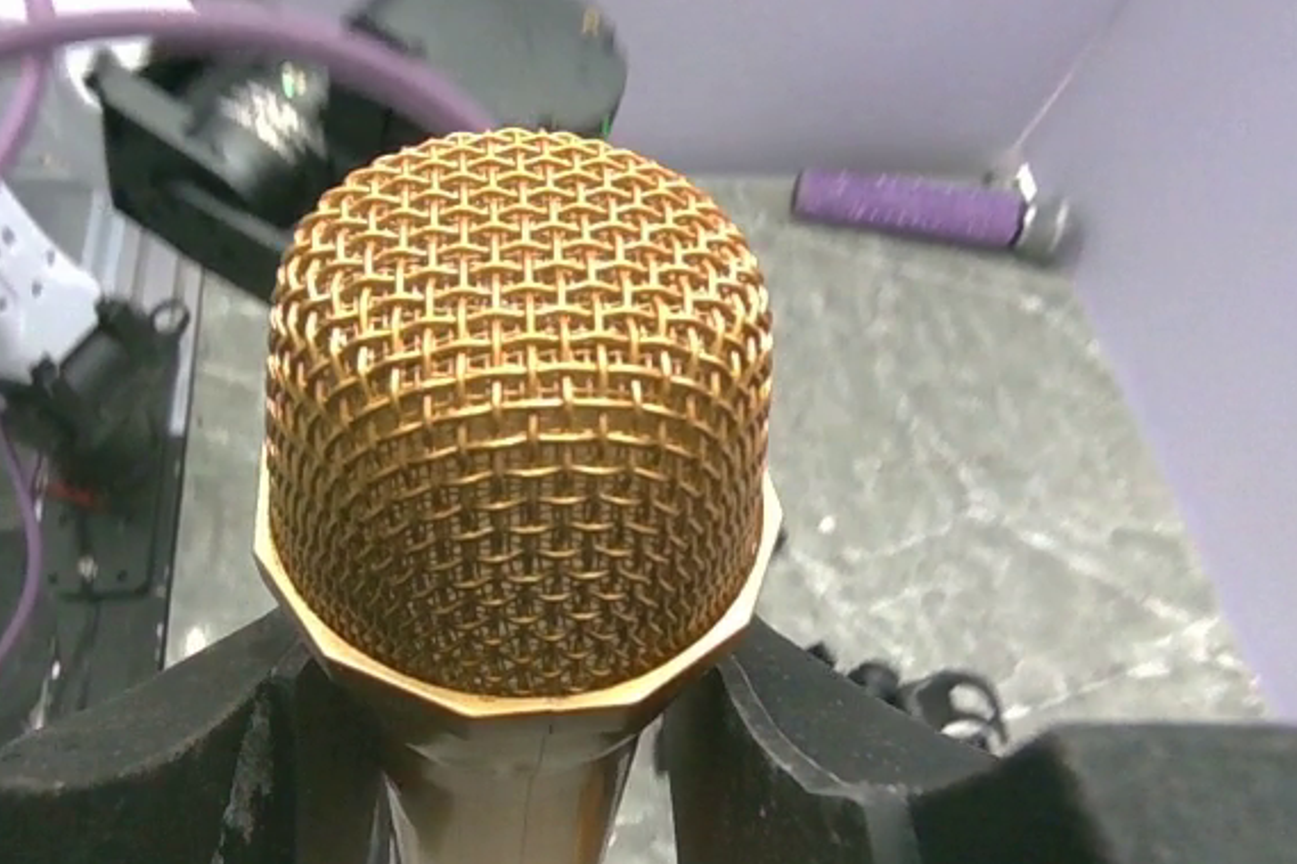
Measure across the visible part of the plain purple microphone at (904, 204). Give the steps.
Physical size ≈ 22.8 cm
Edge pixels: (794, 185), (1066, 232)
Apparent size = √((1066 - 794)² + (232 - 185)²) = 276 px
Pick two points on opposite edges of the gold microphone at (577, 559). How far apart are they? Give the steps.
Physical size ≈ 4.8 cm
Edge pixels: (258, 559), (767, 559)
Apparent size = 767 - 258 = 509 px
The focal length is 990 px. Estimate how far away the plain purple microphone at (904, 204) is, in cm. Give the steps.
Depth = focal length × physical size / apparent size = 990 × 22.8 / 276 = 81.8 cm
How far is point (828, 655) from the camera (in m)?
0.640
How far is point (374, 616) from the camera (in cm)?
8.3
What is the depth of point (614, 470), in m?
0.077
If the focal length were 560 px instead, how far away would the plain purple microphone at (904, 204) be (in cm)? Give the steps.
Depth = focal length × physical size / apparent size = 560 × 22.8 / 276 = 46.3 cm
